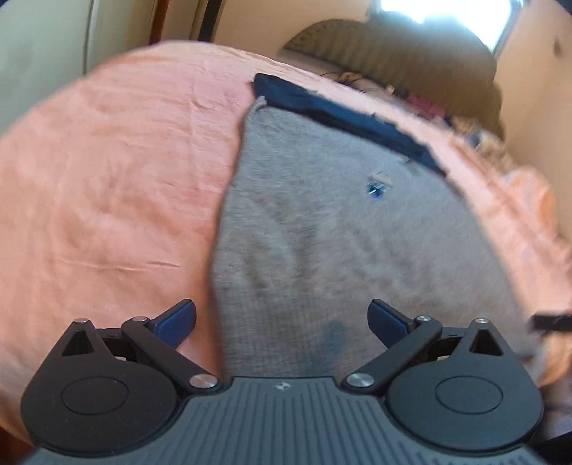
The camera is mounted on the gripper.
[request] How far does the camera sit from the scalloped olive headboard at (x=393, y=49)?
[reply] 122.9 centimeters
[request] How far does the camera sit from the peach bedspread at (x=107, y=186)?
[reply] 17.6 centimeters
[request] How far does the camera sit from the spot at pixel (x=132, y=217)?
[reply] 16.8 centimeters
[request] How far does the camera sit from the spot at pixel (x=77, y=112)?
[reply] 22.8 centimeters
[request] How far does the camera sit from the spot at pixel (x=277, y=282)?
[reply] 16.9 centimeters
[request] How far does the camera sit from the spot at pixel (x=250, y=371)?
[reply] 12.8 centimeters
